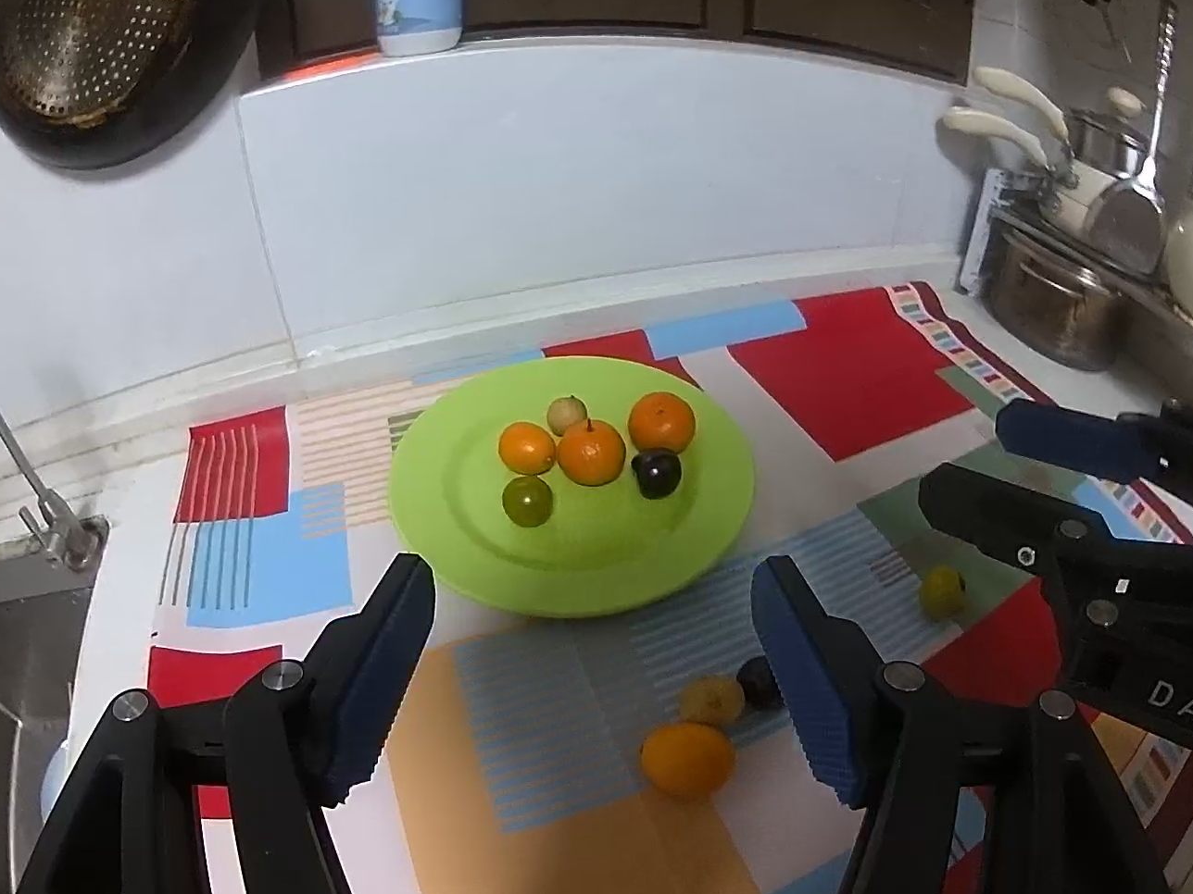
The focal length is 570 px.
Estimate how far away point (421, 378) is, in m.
0.412
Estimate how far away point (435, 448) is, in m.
0.354
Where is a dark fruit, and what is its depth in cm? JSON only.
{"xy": [658, 467], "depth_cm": 32.2}
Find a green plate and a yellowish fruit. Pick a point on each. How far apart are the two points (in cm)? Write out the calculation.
Green plate: pixel (611, 551), depth ≈ 30.3 cm
Yellowish fruit: pixel (684, 760), depth ≈ 19.2 cm
Difference in the image plane ≈ 6.6 cm
Depth difference = 30.3 − 19.2 = 11.1 cm
Distance = √(difference in the image plane² + depth difference²) = √(6.6² + 11.1²) = 12.9 cm
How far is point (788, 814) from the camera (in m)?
0.189
